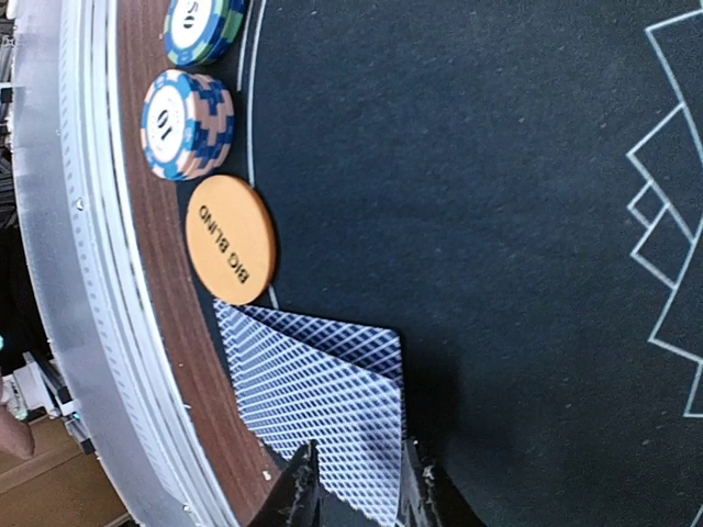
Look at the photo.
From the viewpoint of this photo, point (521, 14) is 7 cm away.
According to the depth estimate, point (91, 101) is 19 cm from the camera.
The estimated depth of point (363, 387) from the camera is 10 cm.
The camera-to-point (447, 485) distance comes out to 7 cm.
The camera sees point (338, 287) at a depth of 11 cm.
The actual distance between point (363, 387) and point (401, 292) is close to 3 cm.
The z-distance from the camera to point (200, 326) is 16 cm.
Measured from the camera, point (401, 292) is 10 cm away.
